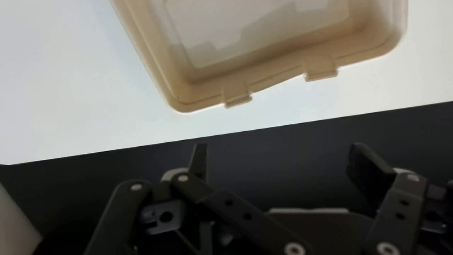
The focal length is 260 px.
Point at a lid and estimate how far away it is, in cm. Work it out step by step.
Location: (254, 28)
Edge pixels: (139, 56), (380, 56)
Span in the image = 380 - 139 = 241 px
True span ≈ 21.9 cm
Distance from the camera = focal length · true span / span in the image = 260 · 21.9 / 241 = 23.6 cm
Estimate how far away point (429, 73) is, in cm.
27.8
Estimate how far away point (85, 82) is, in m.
0.30
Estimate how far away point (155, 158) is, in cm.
36.0
